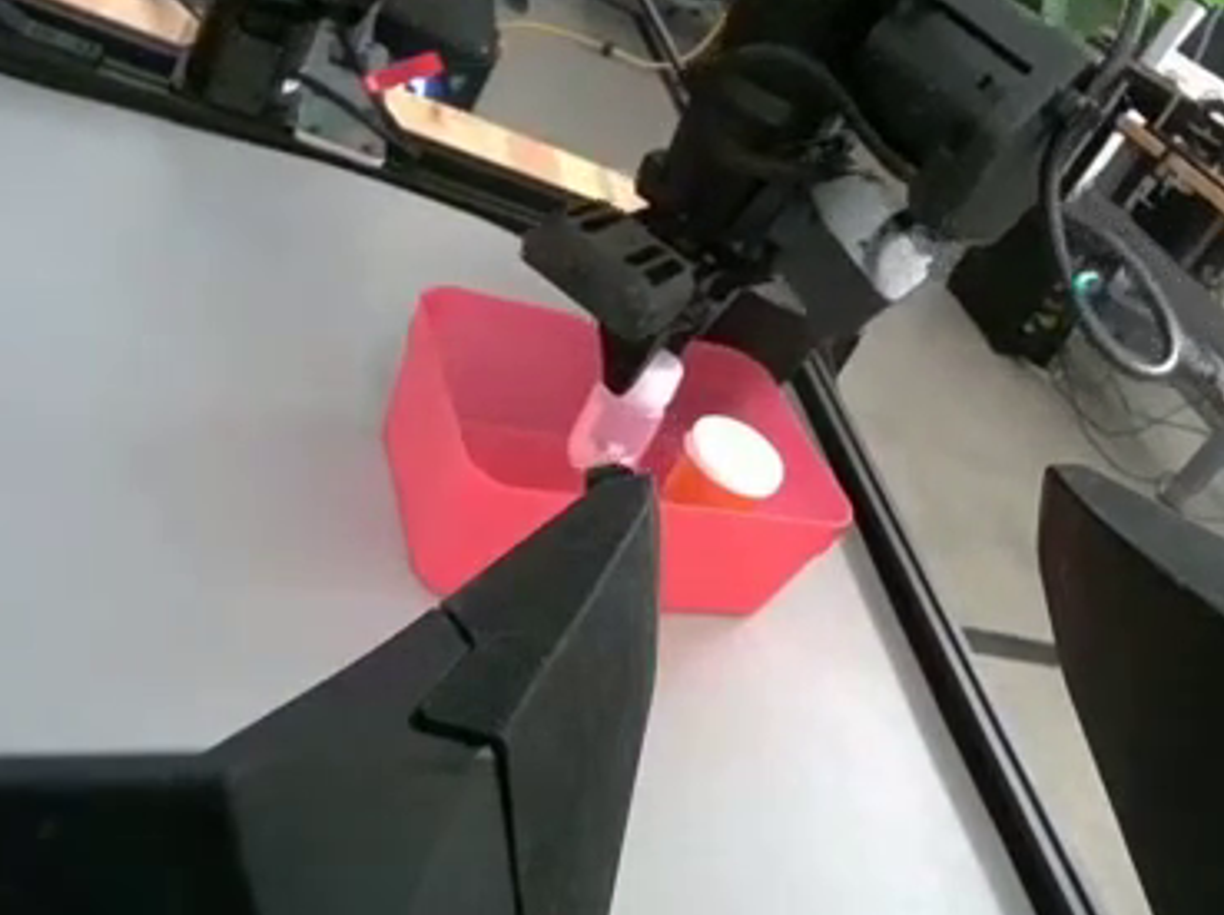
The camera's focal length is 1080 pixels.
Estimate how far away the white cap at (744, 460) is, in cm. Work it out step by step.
Physical span: about 4.3 cm
Opposite edges: (692, 435), (781, 479)
Apparent span = sqrt((781 - 692)^2 + (479 - 435)^2) = 99 px
Depth = focal length * physical span / apparent span = 1080 * 4.3 / 99 = 46.9 cm
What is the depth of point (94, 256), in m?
0.459
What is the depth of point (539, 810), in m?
0.067
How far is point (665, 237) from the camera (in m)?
0.393
